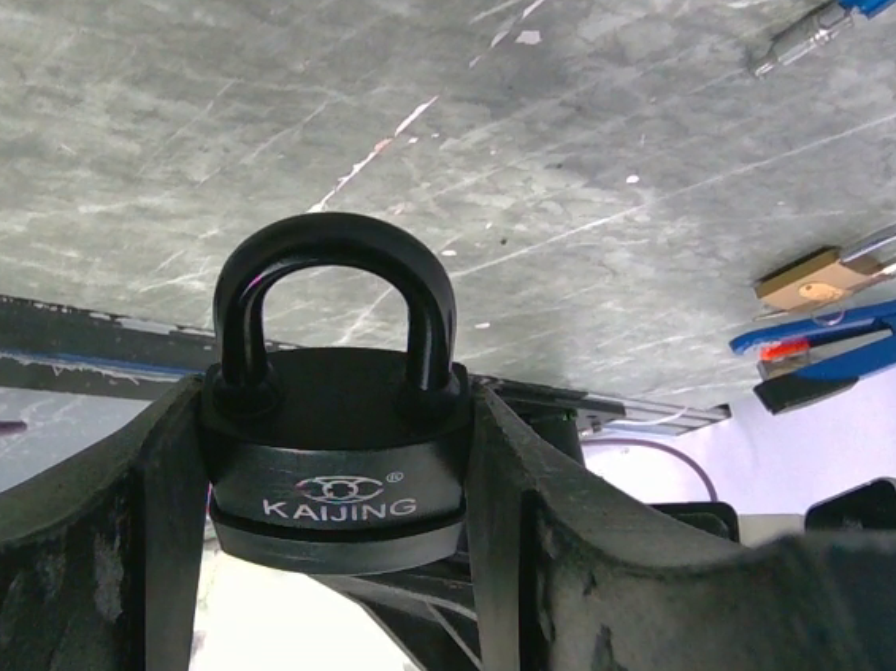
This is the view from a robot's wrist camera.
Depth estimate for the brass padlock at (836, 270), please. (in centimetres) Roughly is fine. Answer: 41
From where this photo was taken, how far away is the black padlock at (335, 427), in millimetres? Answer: 133
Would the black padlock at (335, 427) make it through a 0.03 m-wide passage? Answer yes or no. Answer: no
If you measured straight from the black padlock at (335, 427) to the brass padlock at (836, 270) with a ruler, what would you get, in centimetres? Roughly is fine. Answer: 40
